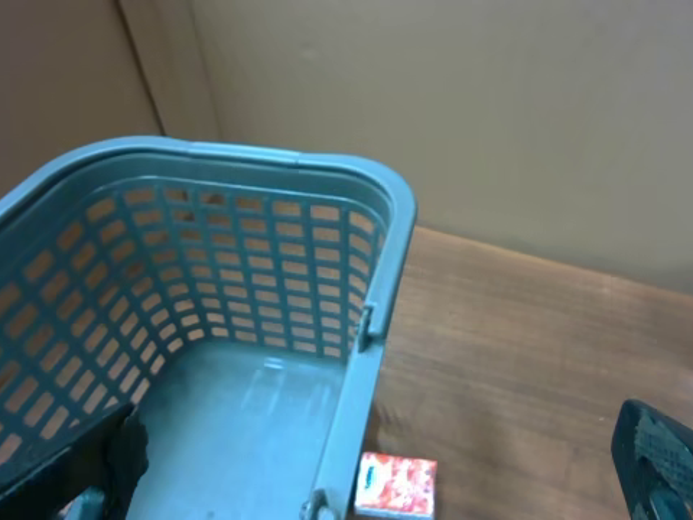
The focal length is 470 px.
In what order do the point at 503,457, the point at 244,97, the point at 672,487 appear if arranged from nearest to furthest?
the point at 672,487, the point at 503,457, the point at 244,97

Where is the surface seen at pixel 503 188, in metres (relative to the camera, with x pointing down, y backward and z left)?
(-0.102, -0.656, -0.225)

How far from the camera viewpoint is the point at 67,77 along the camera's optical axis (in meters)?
0.566

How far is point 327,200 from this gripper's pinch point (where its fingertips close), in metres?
0.309

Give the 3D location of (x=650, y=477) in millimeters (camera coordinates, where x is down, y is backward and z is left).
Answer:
(39, -79, -54)

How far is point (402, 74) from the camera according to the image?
2.006 feet

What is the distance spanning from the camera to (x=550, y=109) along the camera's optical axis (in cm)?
55.6

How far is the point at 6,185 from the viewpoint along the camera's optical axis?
0.532 metres

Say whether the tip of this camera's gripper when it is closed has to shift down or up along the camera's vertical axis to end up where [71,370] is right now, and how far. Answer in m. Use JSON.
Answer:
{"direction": "down", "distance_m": 0.064}

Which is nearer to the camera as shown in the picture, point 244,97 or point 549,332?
point 549,332

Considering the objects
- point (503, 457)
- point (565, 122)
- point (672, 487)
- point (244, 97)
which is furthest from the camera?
point (244, 97)

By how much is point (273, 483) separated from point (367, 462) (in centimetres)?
9.1

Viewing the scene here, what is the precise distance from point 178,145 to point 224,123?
0.424m

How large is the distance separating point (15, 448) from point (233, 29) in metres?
0.570

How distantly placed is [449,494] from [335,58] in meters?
0.551

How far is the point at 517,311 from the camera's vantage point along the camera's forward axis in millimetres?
614

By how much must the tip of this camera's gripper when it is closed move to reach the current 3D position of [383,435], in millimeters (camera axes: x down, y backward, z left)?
(155, -407, -34)

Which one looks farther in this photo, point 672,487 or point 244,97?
point 244,97

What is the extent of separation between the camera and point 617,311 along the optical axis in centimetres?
60.2

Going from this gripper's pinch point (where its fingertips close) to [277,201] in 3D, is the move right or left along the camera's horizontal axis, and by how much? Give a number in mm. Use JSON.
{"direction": "left", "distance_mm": 65}

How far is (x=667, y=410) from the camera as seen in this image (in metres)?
0.494

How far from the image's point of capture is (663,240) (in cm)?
59.8

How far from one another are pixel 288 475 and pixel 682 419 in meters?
0.429

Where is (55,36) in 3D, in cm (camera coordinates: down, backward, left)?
(-24.8, -54.1, 32.2)

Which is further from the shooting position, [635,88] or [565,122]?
[565,122]

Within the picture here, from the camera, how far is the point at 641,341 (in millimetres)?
563

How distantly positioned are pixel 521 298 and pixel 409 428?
0.250 metres
